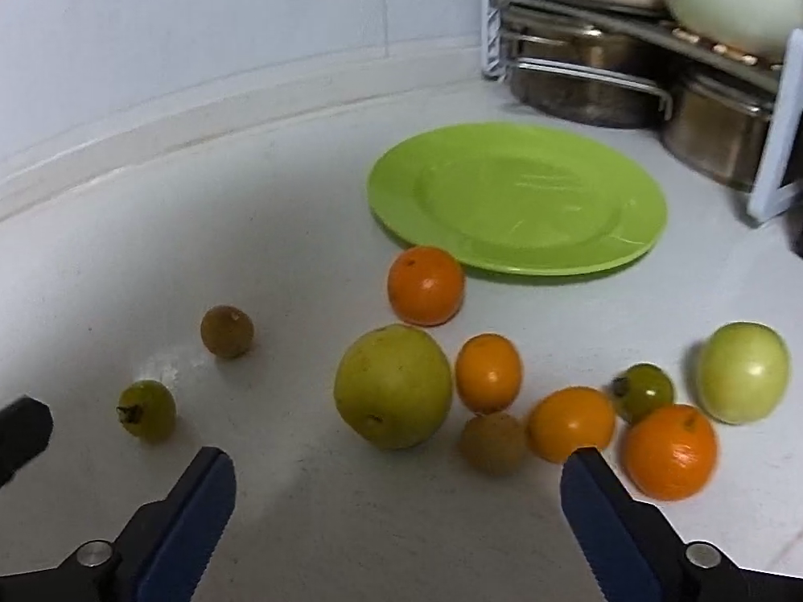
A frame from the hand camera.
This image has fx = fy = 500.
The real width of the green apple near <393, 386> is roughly 4.9 centimeters.
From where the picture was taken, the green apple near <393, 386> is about 19.0 centimeters away.
